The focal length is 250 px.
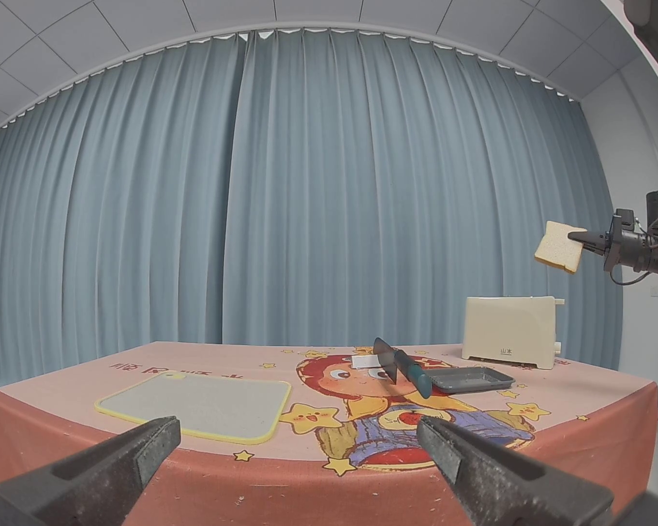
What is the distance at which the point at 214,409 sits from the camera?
0.882 ft

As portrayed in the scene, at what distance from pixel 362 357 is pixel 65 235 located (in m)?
1.979

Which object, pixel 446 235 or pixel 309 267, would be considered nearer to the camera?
pixel 309 267

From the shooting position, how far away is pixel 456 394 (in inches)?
13.91

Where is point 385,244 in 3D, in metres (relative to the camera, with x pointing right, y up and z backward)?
(0.300, 0.098, -1.346)

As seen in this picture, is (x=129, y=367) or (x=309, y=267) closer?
(x=129, y=367)

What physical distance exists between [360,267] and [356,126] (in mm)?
850

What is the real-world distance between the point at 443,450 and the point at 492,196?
177.5 cm

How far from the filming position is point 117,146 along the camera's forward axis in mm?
1272

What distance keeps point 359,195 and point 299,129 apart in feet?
1.745

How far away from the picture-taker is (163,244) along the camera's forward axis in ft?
3.997

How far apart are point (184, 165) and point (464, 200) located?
1.625 metres

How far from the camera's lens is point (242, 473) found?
0.526 feet

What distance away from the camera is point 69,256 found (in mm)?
1138

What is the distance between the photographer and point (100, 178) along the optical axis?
1235mm

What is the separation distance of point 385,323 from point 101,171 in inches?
79.63

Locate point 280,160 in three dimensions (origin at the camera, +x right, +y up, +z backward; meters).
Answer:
(-0.254, 0.576, -1.362)

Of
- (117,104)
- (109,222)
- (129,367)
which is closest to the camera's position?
(129,367)

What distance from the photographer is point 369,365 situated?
1.696 feet

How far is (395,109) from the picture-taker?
4.897 feet

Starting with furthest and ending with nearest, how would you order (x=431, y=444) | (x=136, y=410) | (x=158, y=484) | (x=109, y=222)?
(x=109, y=222)
(x=136, y=410)
(x=158, y=484)
(x=431, y=444)

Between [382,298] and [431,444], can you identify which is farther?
[382,298]

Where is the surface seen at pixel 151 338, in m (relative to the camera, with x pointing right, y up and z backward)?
(-0.974, -0.400, -1.134)
